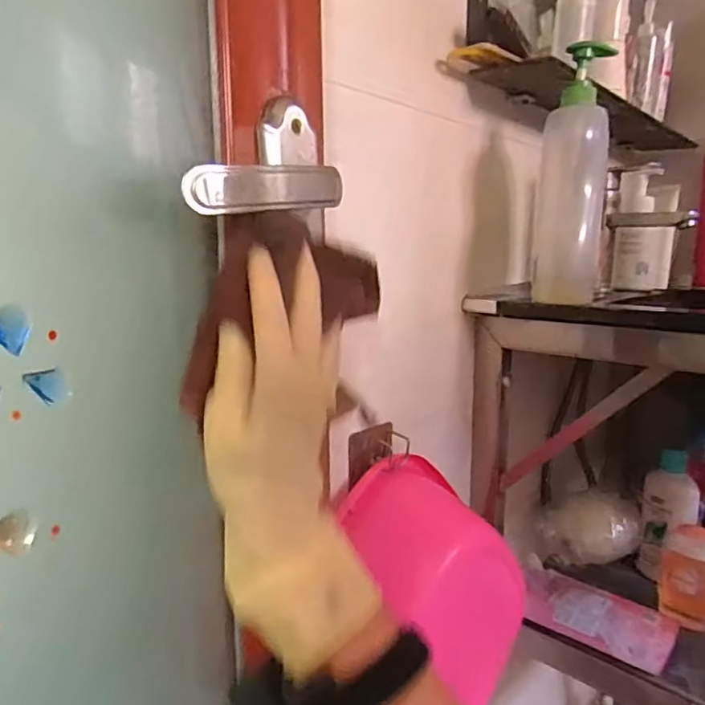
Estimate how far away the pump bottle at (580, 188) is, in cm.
61.6
